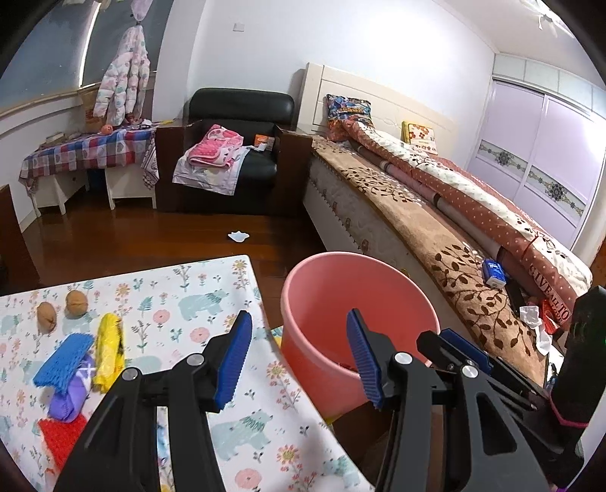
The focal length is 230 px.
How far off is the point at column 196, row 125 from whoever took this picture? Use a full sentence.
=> The estimated depth of the point at column 196, row 125 from the camera is 119.9 centimeters.
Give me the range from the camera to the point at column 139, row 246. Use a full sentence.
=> Measured from the camera, the point at column 139, row 246 is 101.8 centimeters away.
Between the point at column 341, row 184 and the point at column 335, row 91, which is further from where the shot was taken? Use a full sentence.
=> For the point at column 335, row 91 versus the point at column 341, row 184, the deeper object is the point at column 335, row 91.
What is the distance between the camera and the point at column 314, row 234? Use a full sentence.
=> Measured from the camera, the point at column 314, row 234 is 139.2 centimeters away.
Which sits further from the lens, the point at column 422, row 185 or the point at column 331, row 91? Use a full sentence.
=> Of the two, the point at column 331, row 91 and the point at column 422, row 185, the farther is the point at column 331, row 91.
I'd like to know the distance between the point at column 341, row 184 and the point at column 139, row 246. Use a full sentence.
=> Between the point at column 341, row 184 and the point at column 139, row 246, the distance is 106.4 centimeters.
